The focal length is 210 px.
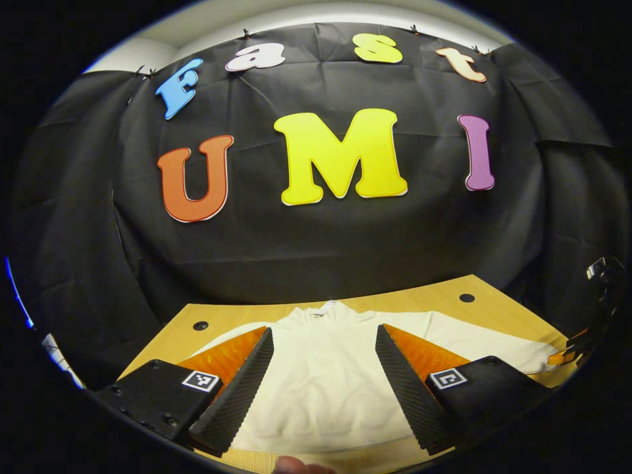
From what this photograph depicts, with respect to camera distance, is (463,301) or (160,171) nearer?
(463,301)

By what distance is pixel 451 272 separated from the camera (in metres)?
0.606

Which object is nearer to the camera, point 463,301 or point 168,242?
point 463,301

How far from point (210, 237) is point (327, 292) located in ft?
1.360

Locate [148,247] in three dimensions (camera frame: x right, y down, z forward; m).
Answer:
(-0.637, 0.041, 0.610)

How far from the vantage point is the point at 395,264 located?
1.956ft

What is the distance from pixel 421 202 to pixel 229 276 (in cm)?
63.5

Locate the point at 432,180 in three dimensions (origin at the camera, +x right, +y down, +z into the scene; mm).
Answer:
(323, -181, 502)

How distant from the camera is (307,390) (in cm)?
26.9

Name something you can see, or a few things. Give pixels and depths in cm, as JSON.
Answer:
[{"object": "wooden table", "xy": [428, 299], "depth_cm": 53.4}, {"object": "cream long-sleeved garment", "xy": [329, 375], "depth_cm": 30.1}]

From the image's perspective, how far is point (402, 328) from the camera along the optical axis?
421 mm

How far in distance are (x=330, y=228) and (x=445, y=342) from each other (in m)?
0.444

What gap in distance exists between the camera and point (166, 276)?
25.63 inches

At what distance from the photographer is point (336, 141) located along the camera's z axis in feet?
1.643

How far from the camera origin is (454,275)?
2.001 ft

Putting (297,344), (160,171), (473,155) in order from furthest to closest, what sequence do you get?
1. (160,171)
2. (473,155)
3. (297,344)

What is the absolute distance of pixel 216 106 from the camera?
1.675ft

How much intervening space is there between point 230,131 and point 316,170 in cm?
31.2
